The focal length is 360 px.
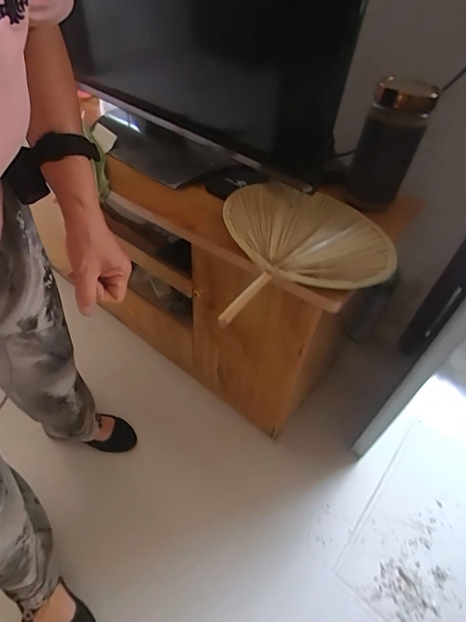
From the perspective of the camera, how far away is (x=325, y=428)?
1.119m

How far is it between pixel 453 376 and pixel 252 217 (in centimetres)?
108.5

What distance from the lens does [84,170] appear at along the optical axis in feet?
1.337

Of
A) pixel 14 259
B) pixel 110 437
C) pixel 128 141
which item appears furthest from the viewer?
pixel 110 437

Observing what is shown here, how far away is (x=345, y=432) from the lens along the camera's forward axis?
107.8cm

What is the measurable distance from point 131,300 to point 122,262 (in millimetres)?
656

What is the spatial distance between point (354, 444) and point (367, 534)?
0.224 metres

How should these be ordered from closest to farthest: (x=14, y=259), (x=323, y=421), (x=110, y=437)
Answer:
(x=14, y=259)
(x=110, y=437)
(x=323, y=421)

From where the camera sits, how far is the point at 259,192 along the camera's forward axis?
73.1 centimetres

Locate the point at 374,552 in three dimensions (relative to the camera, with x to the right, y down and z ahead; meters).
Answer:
(0.346, 0.591, 0.885)

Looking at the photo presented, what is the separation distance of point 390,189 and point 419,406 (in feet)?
3.451

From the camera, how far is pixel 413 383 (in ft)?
2.632

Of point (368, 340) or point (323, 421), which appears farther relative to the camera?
point (368, 340)

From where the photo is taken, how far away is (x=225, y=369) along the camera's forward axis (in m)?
0.932

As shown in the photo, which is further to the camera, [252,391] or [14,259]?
[252,391]

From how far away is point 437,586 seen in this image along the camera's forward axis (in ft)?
2.819

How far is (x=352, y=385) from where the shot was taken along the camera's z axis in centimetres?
108.1

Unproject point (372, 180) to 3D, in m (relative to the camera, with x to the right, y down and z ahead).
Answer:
(0.303, -0.282, 0.784)

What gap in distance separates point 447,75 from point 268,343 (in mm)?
594

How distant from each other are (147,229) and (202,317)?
28.3 centimetres

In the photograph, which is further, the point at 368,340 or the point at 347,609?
the point at 368,340

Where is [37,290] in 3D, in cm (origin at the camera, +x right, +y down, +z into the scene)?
(-29.2, -3.1, 54.0)

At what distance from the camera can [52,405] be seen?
780 millimetres
